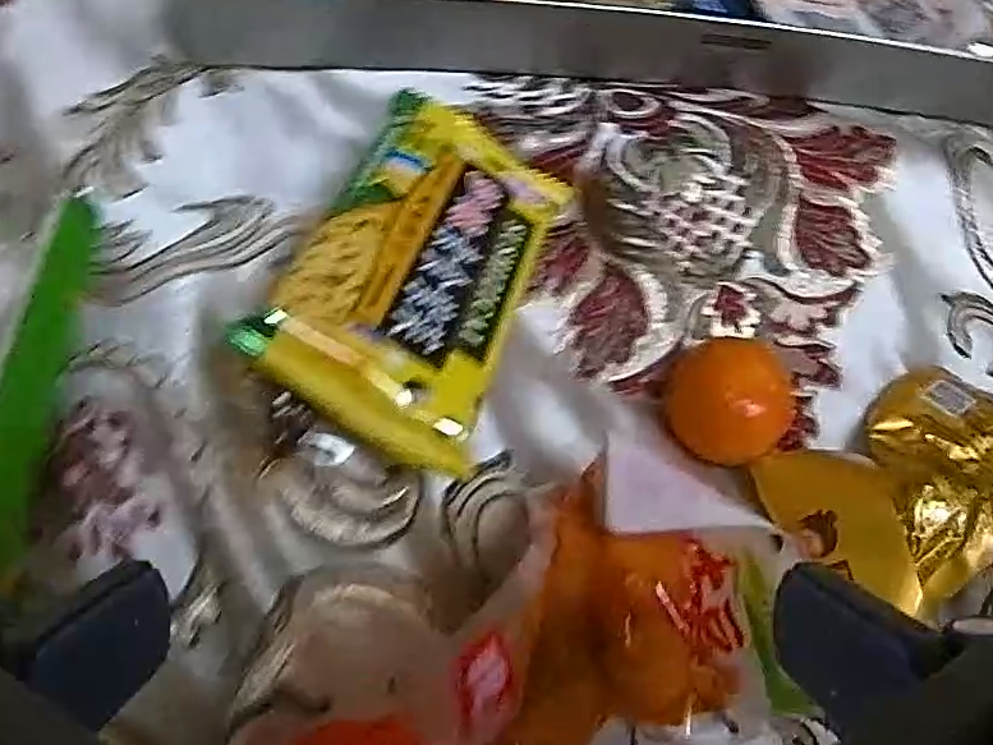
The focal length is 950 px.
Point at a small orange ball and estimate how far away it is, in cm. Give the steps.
Pixel: (729, 401)
Endpoints: (667, 432), (787, 374)
Size in the image = √((787 - 667)² + (432 - 374)²) = 133 px
Real size ≈ 3.6 cm
Depth = focal length · real size / size in the image = 950 · 3.6 / 133 = 25.7 cm
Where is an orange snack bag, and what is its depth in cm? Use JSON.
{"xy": [569, 670], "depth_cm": 18.7}
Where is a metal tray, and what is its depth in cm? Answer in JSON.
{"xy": [646, 56], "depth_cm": 30.6}
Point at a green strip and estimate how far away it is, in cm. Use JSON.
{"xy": [19, 401], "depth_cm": 19.6}
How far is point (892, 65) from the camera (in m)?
0.30
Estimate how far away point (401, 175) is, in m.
0.24
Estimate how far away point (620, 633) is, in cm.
19.5
